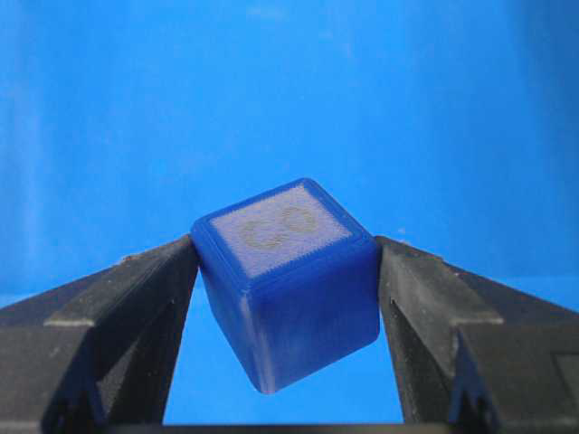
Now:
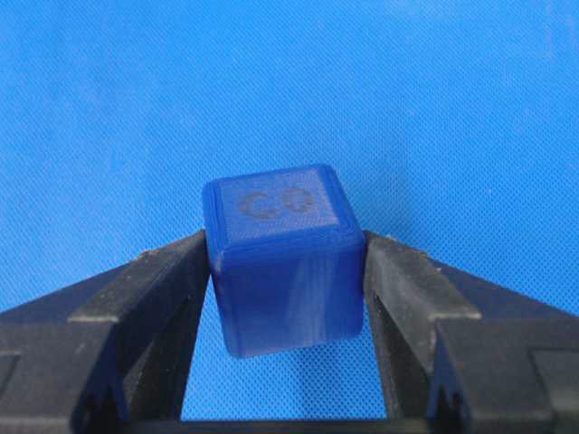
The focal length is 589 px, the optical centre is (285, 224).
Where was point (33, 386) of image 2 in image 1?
on the gripper
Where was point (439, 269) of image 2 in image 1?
on the gripper
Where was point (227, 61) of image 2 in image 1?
[165, 24]
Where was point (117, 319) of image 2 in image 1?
on the gripper
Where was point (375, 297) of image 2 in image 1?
on the gripper
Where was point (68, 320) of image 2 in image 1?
on the gripper
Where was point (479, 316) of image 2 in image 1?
on the gripper
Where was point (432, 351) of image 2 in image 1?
on the gripper
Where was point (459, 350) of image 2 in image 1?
on the gripper
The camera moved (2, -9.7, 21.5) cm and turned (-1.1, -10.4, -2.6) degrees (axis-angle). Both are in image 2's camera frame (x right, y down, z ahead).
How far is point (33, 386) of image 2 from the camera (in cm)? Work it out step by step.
Match in image 1: it moves with the camera, so can't triangulate
Depth by eye ≈ 7.8 cm
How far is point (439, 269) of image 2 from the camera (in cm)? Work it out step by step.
Match in image 1: it moves with the camera, so can't triangulate
Depth by eye ≈ 11.9 cm
